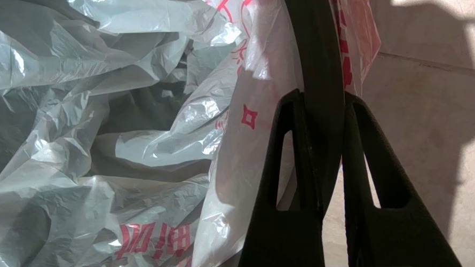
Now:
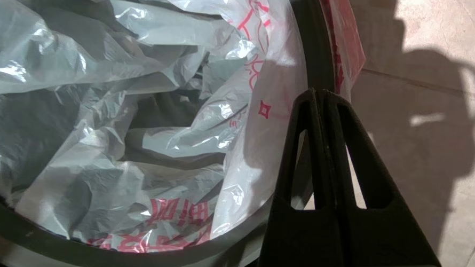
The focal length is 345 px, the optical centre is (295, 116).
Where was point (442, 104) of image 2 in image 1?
[459, 86]
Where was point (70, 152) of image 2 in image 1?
[18, 173]
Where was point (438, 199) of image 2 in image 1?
[454, 190]
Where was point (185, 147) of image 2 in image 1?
[165, 155]
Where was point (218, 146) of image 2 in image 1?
[203, 151]
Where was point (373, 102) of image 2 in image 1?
[380, 87]
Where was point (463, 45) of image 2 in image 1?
out of view
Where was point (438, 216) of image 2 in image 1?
[455, 208]
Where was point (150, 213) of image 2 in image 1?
[120, 243]
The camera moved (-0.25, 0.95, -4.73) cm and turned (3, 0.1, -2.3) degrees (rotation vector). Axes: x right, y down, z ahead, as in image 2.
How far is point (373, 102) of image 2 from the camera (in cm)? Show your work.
In image 1: (380, 87)
Lens distortion: small
Without the rotation = (380, 87) rotated by (-3, -0.1, 2.3) degrees = (380, 109)
Disparity in x = 380 - 373 = 7 px, too small to triangulate
Depth by eye ≈ 43.9 cm
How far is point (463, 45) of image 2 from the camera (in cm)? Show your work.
In image 1: out of view, so can't triangulate
Depth by eye ≈ 39.0 cm
